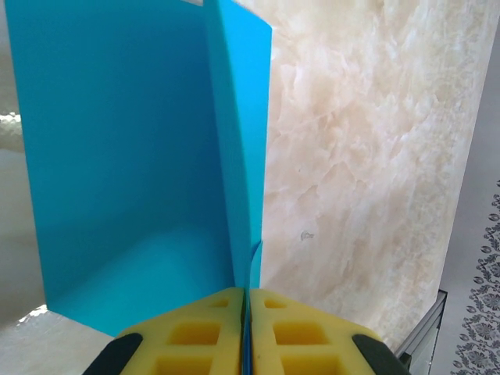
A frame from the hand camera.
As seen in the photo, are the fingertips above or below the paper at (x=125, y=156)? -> below
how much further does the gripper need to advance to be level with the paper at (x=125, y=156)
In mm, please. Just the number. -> 23
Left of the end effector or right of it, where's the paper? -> left
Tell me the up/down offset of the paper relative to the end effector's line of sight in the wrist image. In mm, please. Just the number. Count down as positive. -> -39
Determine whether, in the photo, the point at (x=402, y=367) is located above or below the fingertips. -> below
